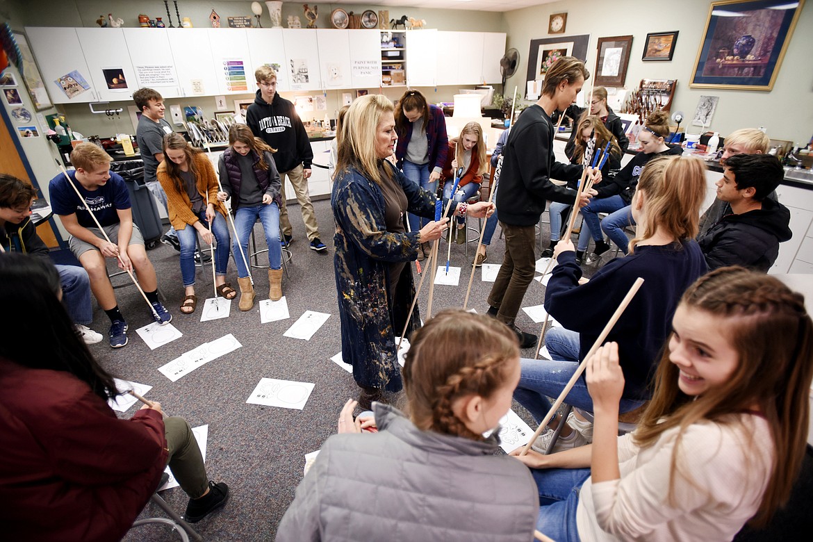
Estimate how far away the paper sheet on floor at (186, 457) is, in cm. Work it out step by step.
Edge pixels: (175, 416), (193, 498)
True size ~ 42.7 cm
Apparent size = sqrt((193 - 175)**2 + (498 - 416)**2) = 84 px
Focal length ~ 380 px
Distance = focal length * true size / apparent size = 380 * 42.7 / 84 = 193.2 cm
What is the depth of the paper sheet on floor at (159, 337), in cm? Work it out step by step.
Edge pixels: (136, 331), (182, 335)
True size ~ 33.5 cm
Apparent size = sqrt((182 - 136)**2 + (335 - 331)**2) = 46 px
Distance = focal length * true size / apparent size = 380 * 33.5 / 46 = 276.7 cm
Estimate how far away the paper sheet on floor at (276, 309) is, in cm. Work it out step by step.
Edge pixels: (259, 312), (287, 307)
True size ~ 22.4 cm
Apparent size = sqrt((287 - 259)**2 + (312 - 307)**2) = 28 px
Distance = focal length * true size / apparent size = 380 * 22.4 / 28 = 304.0 cm
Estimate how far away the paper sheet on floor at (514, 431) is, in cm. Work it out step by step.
Edge pixels: (500, 419), (525, 444)
True size ~ 17.7 cm
Apparent size = sqrt((525 - 500)**2 + (444 - 419)**2) = 35 px
Distance = focal length * true size / apparent size = 380 * 17.7 / 35 = 192.2 cm
